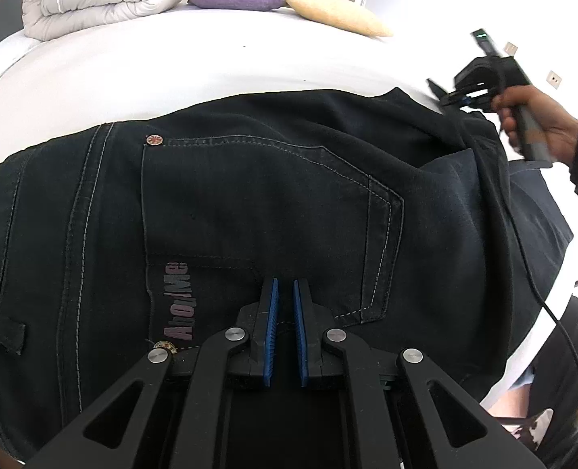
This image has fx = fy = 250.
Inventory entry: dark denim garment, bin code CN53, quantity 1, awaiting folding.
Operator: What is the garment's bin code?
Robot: The garment's bin code is CN53.
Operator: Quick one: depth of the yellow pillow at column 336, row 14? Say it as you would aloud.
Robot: fifty-nine centimetres
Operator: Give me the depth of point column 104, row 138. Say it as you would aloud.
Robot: thirteen centimetres
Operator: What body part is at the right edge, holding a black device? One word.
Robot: Hand
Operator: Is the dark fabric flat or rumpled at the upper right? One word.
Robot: Rumpled
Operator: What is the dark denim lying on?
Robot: The dark denim is lying on a white surface.
